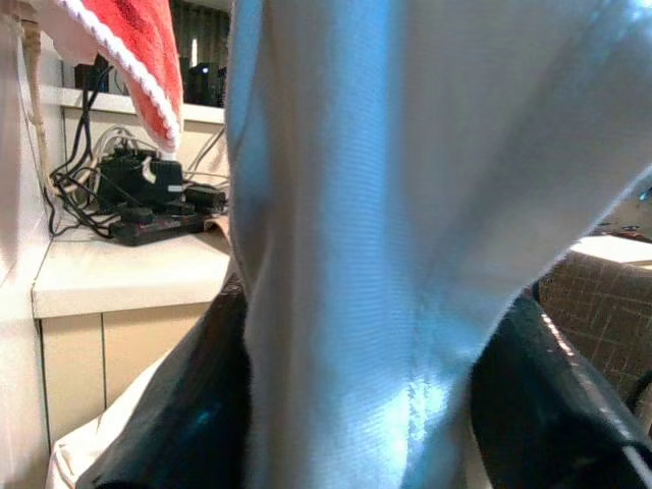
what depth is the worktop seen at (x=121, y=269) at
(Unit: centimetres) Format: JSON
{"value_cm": 55}
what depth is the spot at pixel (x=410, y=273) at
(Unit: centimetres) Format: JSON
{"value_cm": 6}
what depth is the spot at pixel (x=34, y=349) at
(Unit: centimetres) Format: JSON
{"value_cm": 44}
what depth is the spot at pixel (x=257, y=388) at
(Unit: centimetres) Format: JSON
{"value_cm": 6}
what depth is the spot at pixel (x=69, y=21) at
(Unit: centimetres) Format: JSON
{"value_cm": 27}
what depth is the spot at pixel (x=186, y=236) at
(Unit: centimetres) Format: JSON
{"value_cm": 74}
